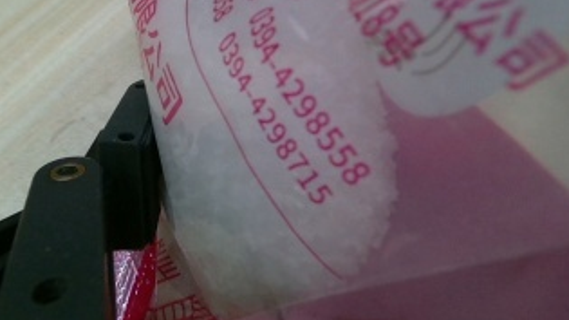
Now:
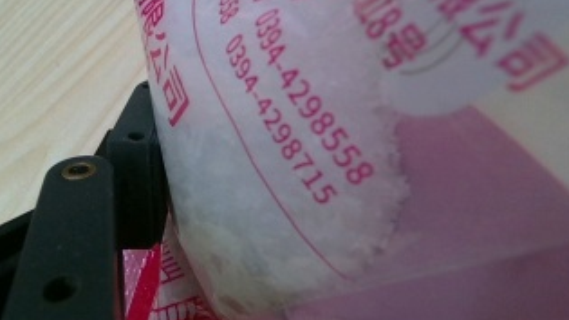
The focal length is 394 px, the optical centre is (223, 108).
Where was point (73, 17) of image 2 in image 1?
out of view
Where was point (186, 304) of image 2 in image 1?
moved
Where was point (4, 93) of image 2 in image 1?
out of view
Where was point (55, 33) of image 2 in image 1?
out of view
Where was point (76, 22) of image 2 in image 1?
out of view
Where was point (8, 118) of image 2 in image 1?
out of view
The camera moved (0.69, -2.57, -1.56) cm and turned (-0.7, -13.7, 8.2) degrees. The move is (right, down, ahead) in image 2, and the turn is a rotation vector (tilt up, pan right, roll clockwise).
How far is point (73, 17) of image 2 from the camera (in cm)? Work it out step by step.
Match in image 1: out of view, so can't triangulate
Estimated depth ≈ 20.3 cm
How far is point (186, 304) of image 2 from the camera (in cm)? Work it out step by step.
Match in image 1: it moved, so can't triangulate
Estimated depth ≈ 8.3 cm
